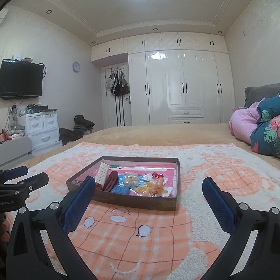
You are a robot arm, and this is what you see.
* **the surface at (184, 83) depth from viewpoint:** 2.51 m
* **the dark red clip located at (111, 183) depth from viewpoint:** 0.36 m
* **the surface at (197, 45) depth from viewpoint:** 2.23 m
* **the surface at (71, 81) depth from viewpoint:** 2.24 m
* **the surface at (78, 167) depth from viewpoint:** 0.50 m
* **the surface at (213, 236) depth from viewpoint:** 0.15 m
